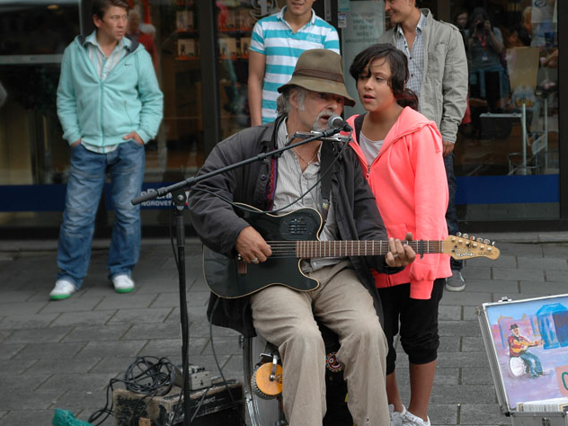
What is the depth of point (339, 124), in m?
3.742
